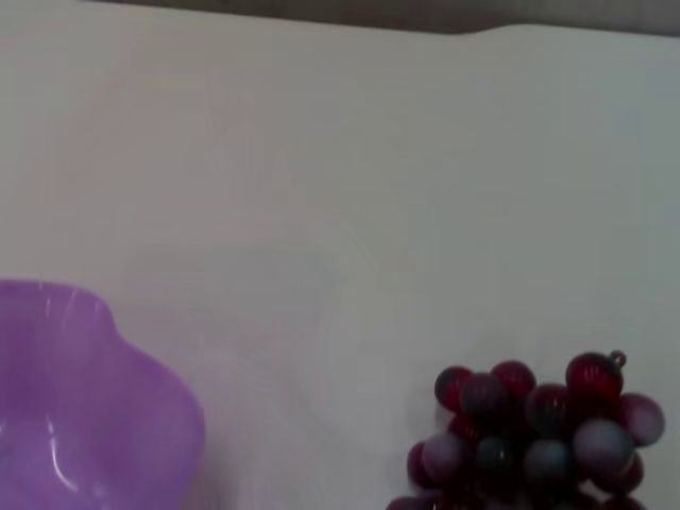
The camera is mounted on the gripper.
Tell me the distance from the viewpoint to the spot at x=392, y=17.

0.521m

camera-to-spot at x=30, y=361 minus camera-to-spot at x=582, y=420?

0.052m

What's the camera's distance to the grape at x=531, y=436?

0.236m

Report the depth value at the plate at x=97, y=425.

0.260m

Depth check: is the spot at x=564, y=65 in front of the spot at x=134, y=205 from the camera's point of view?

no

I want to know how far the spot at x=585, y=211 is from the camera.

0.369m

So how far away from us is the spot at x=22, y=328 in this picture?

0.271m

The spot at x=564, y=65 and the spot at x=392, y=17: distance?

0.142m

